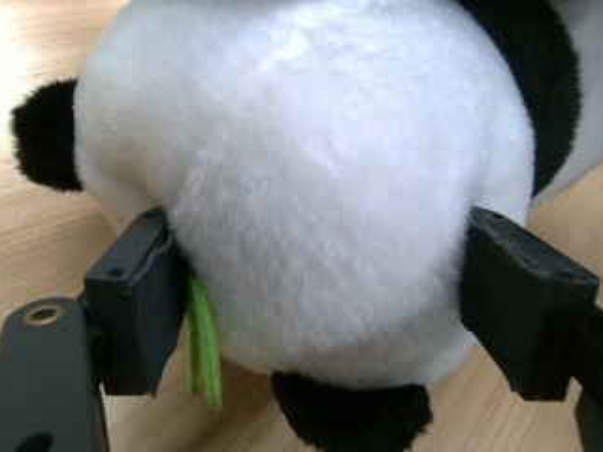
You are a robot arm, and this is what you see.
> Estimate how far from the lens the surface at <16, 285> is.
about 12.8 cm
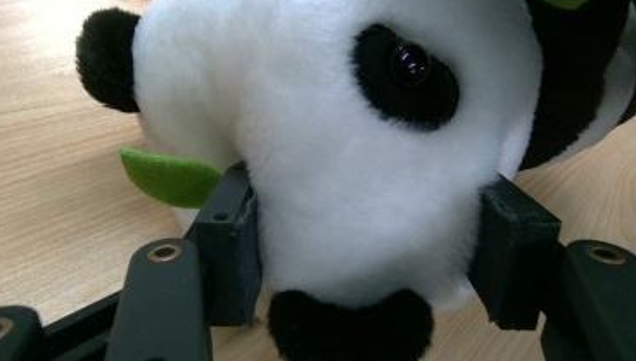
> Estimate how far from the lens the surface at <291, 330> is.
about 7.6 cm
